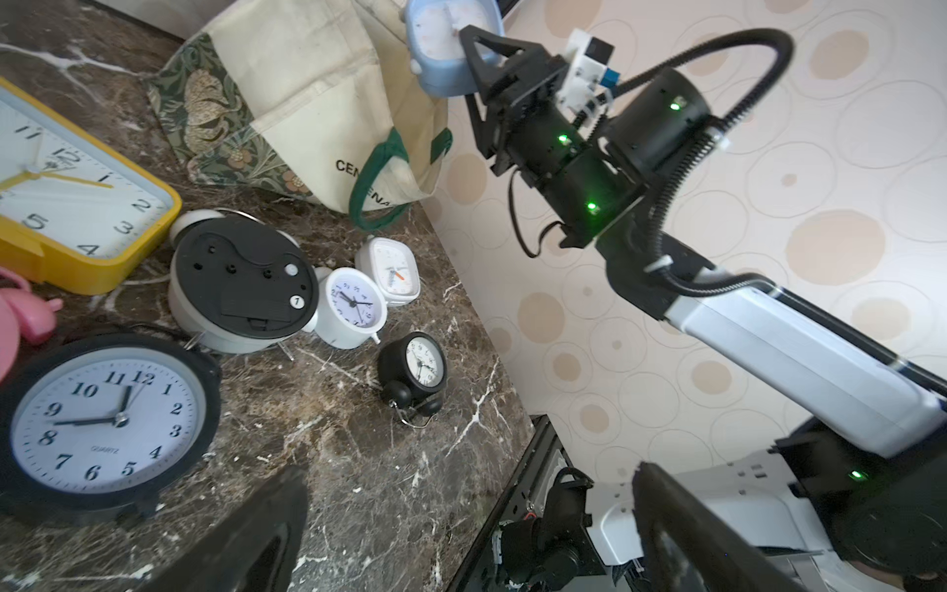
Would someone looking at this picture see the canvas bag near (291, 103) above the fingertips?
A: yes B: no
A
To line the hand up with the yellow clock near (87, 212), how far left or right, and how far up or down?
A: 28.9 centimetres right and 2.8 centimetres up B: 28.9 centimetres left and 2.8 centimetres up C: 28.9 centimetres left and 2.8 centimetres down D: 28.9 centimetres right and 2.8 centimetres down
B
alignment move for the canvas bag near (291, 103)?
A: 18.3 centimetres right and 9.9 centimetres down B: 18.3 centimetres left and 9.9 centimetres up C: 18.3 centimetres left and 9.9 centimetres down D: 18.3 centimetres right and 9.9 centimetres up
B
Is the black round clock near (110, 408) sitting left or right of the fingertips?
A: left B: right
A
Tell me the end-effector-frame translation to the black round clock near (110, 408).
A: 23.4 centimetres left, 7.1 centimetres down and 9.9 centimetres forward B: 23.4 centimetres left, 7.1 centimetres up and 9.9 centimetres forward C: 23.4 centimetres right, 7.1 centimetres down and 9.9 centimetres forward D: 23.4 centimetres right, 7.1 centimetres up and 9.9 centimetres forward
A
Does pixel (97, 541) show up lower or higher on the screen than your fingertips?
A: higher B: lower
B
